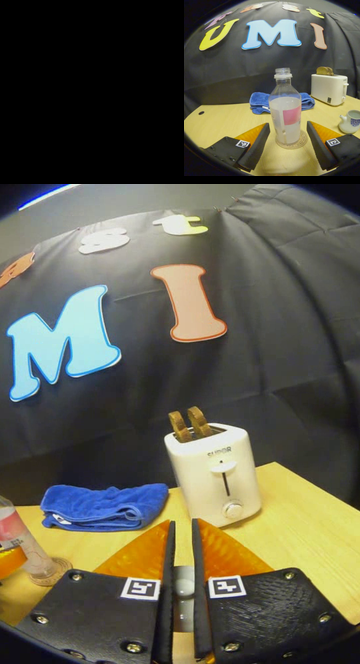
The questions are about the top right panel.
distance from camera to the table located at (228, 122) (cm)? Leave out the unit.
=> 28.4
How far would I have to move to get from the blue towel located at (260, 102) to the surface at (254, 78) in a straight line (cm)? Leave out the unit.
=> 17.2
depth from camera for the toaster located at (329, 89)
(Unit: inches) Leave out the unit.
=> 12.0
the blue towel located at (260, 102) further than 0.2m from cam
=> Yes.
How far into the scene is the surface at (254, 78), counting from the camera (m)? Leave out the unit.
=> 0.456
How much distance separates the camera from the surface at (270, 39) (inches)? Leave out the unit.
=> 16.2
